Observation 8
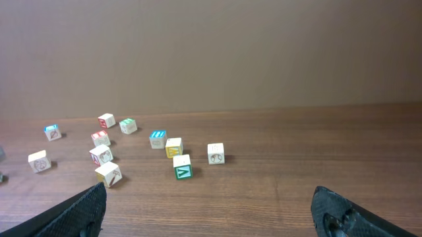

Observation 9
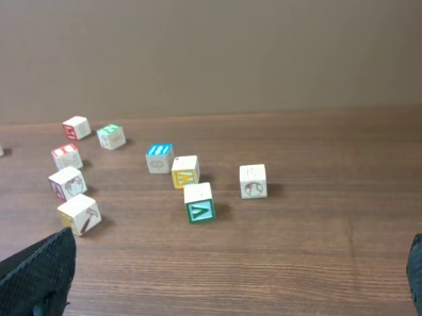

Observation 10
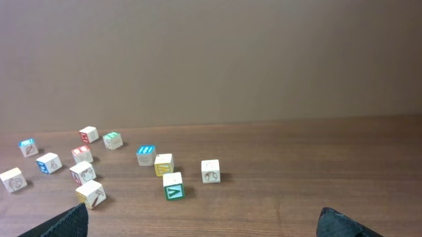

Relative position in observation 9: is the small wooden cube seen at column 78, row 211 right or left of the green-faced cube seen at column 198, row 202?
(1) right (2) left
2
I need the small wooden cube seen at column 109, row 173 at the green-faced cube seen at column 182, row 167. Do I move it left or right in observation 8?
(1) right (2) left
1
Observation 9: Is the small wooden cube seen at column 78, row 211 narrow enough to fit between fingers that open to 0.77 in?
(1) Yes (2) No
2
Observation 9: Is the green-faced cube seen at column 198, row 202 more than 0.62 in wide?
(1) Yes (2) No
1
